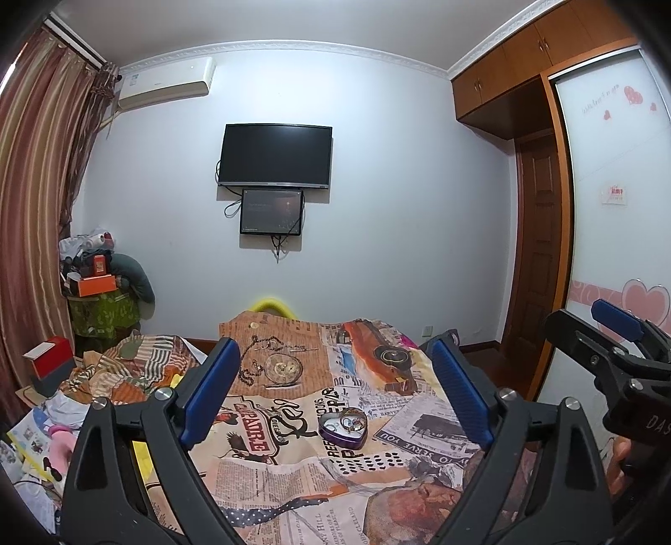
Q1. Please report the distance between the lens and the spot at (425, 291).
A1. 1.88 m.

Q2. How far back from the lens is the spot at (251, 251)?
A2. 1.62 m.

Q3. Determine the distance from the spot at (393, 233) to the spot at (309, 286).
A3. 0.69 m.

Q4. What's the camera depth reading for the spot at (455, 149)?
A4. 1.77 m.

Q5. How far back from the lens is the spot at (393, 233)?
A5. 1.77 m.

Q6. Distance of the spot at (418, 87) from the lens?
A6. 1.65 m.

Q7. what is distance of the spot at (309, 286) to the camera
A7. 1.72 m.

